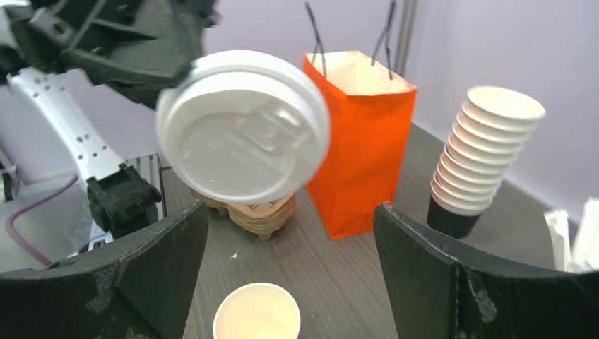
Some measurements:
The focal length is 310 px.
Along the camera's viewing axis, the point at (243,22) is 69 cm out.
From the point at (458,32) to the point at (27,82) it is 86 cm.
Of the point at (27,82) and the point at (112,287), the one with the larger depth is the point at (27,82).
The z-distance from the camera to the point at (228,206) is 52 cm.
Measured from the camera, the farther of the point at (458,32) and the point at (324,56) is the point at (458,32).
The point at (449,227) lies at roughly 48 cm from the camera.
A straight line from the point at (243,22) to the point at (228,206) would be 43 cm long.
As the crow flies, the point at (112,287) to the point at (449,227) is 50 cm.
